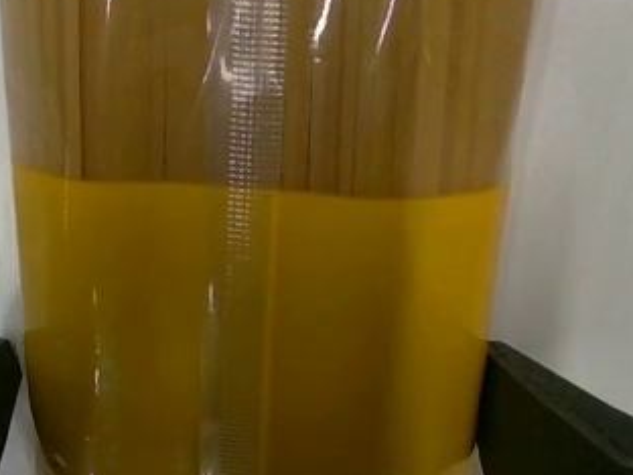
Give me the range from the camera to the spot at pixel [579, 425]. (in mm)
102 mm
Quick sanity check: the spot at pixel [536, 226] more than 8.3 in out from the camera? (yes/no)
No
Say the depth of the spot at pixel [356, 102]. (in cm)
11.0 cm
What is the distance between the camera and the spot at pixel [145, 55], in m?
0.107 m
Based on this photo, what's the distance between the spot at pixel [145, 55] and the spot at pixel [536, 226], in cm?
7.9 cm
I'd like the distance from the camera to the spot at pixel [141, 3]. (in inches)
4.1 in
